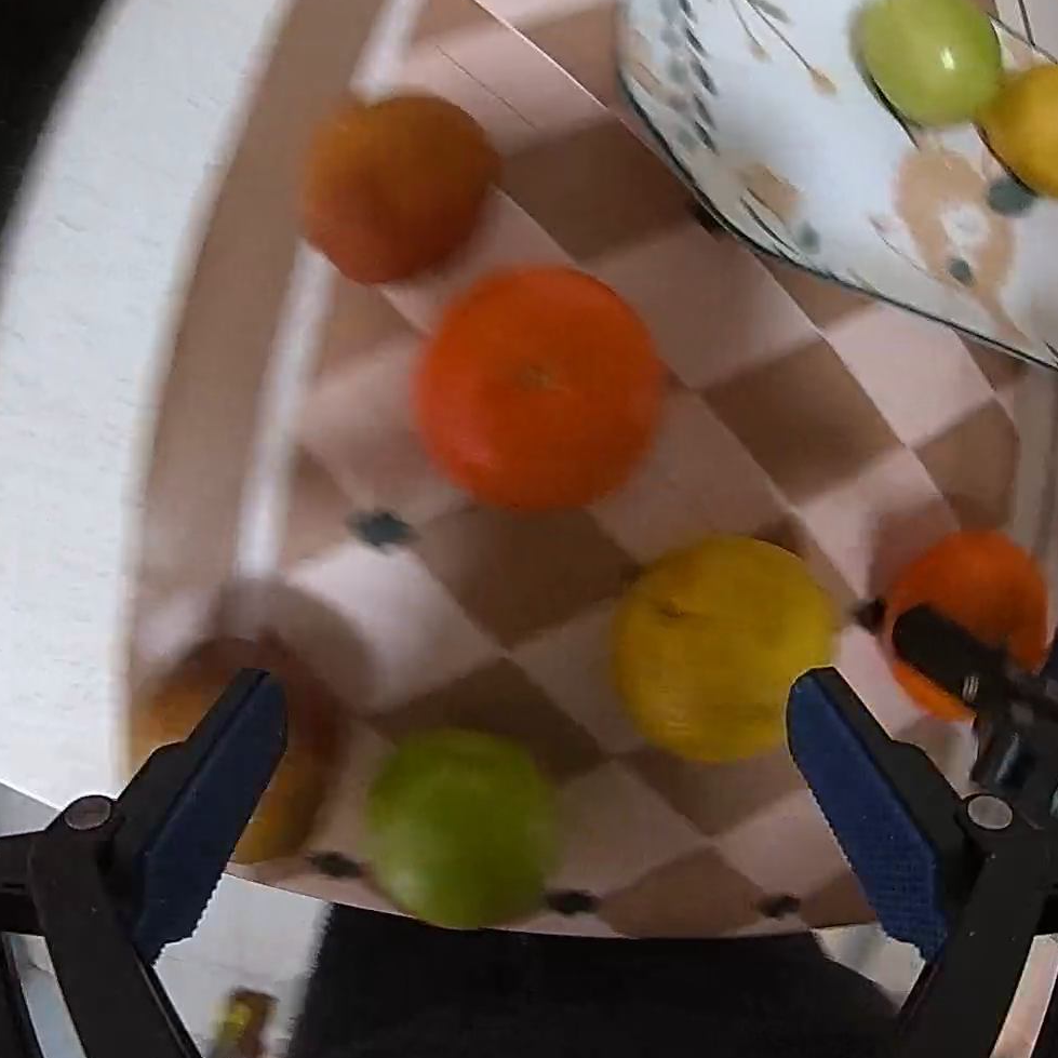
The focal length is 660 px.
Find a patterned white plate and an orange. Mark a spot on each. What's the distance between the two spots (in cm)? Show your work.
Patterned white plate: pixel (742, 76), depth ~ 19.2 cm
Orange: pixel (538, 383), depth ~ 14.9 cm
Difference in the image plane ~ 14.1 cm
Depth difference = 19.2 - 14.9 = 4.3 cm
Distance = sqrt(difference in the image plane**2 + depth difference**2) = sqrt(14.1**2 + 4.3**2) = 14.7 cm
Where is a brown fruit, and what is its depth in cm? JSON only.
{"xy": [400, 173], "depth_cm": 14.5}
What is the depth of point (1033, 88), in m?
0.16
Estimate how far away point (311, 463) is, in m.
0.19
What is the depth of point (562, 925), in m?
0.20
